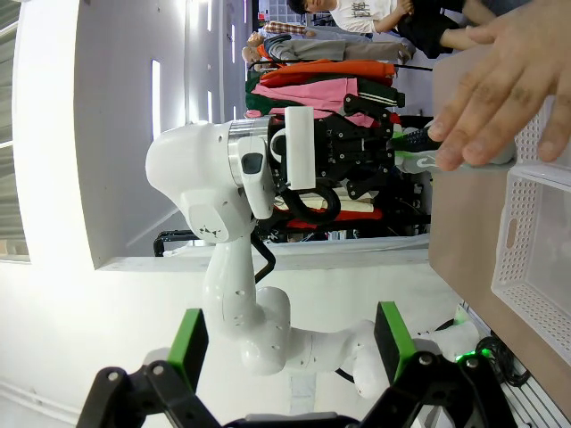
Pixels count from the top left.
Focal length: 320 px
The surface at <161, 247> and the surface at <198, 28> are 12 ft apart.
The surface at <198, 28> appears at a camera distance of 14 ft.
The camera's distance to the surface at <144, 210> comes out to 9 ft.
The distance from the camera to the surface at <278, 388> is 7 ft.
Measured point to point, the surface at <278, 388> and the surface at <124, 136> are 7 ft apart.
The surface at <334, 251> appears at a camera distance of 7 ft.
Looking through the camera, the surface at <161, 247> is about 7 ft away.
